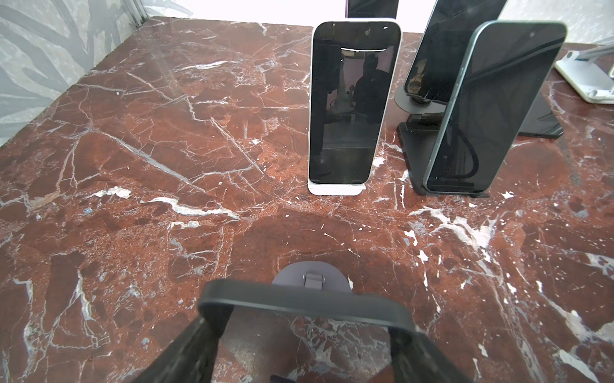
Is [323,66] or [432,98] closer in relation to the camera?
[323,66]

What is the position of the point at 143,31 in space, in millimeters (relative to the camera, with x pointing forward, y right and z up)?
(504, -362, 353)

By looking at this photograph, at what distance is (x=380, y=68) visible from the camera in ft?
0.599

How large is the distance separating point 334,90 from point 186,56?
40.2cm

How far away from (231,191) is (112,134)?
224mm

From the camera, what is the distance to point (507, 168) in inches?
11.26

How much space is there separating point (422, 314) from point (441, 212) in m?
0.113

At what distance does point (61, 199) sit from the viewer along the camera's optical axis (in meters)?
0.272

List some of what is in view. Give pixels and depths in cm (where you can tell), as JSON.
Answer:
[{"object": "marble table", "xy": [133, 165], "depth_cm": 29.9}, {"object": "dark phone", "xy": [298, 299]}]

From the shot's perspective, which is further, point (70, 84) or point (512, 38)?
point (70, 84)

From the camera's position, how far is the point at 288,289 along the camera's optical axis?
0.215 feet

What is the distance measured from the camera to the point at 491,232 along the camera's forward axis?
24.0 centimetres

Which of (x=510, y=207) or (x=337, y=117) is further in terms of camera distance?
(x=510, y=207)

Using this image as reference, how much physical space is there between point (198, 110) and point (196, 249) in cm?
22.7

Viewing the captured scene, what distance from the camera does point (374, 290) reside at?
0.211m

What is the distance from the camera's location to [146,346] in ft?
0.629

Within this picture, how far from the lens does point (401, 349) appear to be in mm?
78

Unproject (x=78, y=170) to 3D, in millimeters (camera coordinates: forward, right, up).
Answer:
(295, -300, 29)
